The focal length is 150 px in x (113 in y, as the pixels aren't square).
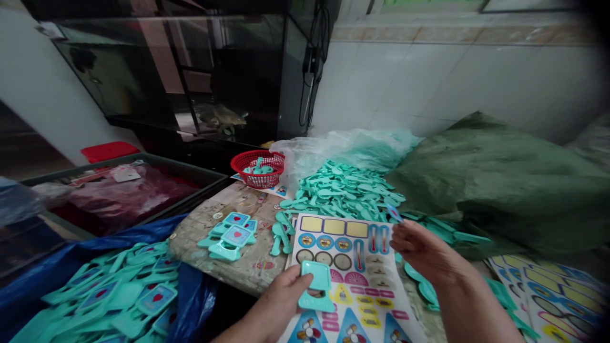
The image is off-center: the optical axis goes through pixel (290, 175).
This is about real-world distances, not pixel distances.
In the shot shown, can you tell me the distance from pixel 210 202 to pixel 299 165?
1.030 feet

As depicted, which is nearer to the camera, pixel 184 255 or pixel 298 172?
pixel 184 255

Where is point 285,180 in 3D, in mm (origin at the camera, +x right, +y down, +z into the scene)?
(-19, 23, 520)

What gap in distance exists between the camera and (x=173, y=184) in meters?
0.891

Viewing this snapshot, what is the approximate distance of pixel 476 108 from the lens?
49.98 inches

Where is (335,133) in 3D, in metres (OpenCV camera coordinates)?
(0.154, -0.193, 0.518)

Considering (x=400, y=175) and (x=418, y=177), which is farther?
(x=400, y=175)

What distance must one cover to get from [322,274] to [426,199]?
15.36 inches

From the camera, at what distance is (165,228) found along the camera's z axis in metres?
0.446

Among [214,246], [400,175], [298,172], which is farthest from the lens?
[400,175]

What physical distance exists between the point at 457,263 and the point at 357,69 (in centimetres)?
137.0

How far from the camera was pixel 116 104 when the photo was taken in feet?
3.427

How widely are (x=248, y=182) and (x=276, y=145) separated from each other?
0.663ft

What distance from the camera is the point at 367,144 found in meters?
0.591

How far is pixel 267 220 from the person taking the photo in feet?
1.372

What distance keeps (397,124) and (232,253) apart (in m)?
1.235

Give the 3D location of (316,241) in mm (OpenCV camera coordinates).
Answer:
(56, 190, 326)

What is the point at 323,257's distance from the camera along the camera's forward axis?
12.28 inches

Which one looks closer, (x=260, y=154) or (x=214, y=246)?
(x=214, y=246)

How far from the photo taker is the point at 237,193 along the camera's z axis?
1.675 ft

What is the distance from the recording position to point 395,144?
598 millimetres

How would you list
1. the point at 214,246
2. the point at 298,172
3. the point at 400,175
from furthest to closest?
the point at 400,175, the point at 298,172, the point at 214,246

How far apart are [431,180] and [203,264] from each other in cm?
64.5
